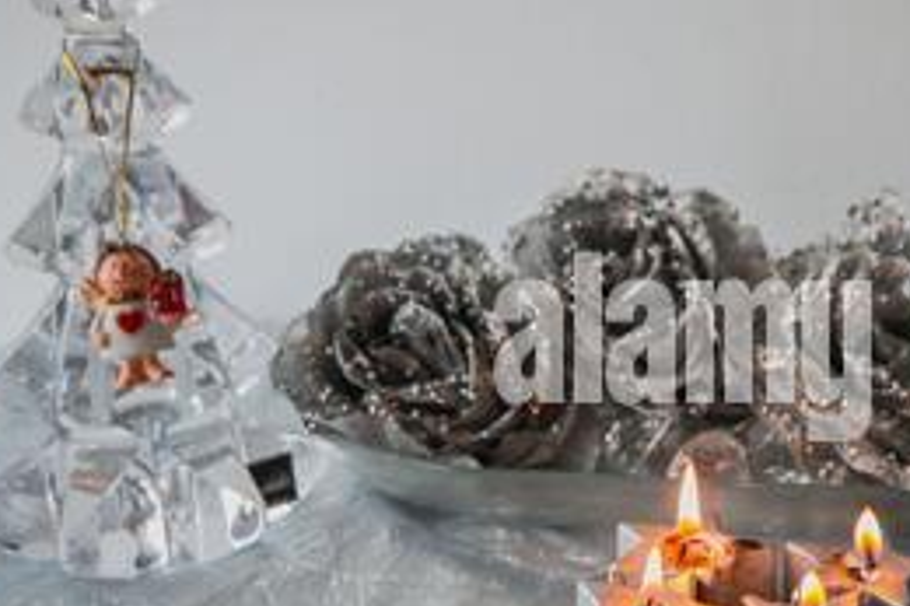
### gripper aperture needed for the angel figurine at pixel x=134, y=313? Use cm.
Close to 3cm.

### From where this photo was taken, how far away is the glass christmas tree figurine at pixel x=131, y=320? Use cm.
The depth is 81cm.

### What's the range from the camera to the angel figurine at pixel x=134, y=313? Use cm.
81cm from the camera.

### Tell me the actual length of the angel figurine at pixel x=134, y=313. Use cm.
About 5cm, I think.

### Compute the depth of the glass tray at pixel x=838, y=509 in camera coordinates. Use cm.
The camera is 82cm from the glass tray at pixel x=838, y=509.

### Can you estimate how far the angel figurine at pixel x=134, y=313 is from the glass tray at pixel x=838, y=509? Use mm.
I get 257mm.

